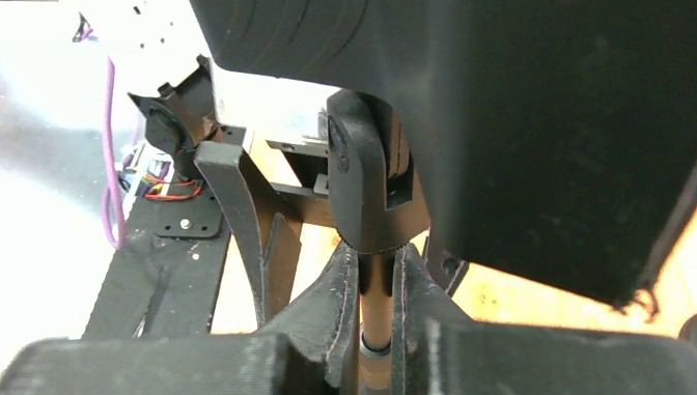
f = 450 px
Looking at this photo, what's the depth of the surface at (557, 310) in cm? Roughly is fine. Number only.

43

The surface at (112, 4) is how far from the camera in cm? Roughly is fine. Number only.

35

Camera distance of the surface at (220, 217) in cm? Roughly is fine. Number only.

50

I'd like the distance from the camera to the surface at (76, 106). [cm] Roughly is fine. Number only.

62

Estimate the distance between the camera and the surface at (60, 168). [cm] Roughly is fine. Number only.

56

